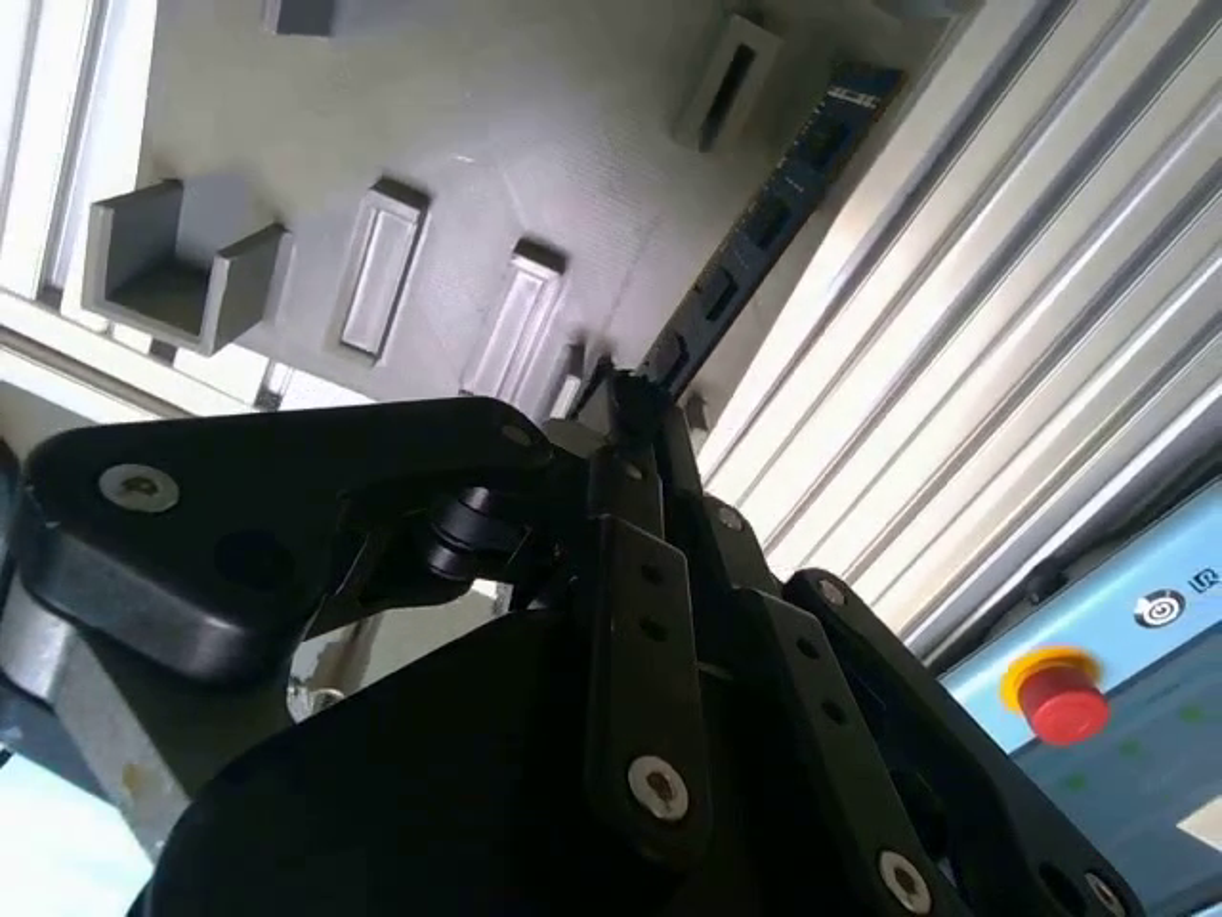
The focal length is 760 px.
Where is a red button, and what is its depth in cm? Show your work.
Position in the image: (1062, 705)
Edge pixels: (1046, 669), (1082, 740)
Apparent size = √((1082 − 1046)² + (740 − 669)²) = 80 px
Actual size ≈ 3.0 cm
Depth = focal length × actual size / apparent size = 760 × 3.0 / 80 = 28.5 cm
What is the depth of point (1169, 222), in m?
0.24
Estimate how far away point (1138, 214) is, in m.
0.24
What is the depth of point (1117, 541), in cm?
29.2
